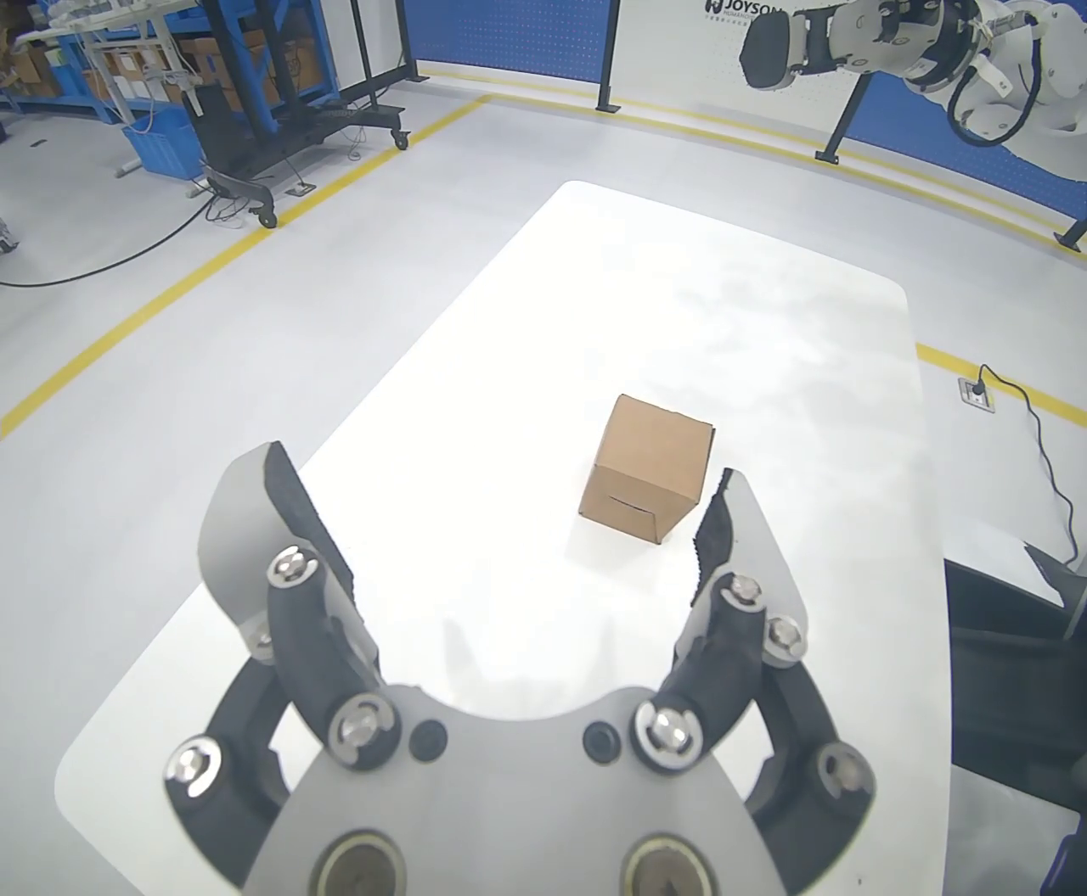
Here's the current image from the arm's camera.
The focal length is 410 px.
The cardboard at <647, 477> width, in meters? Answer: Something like 0.082 m.
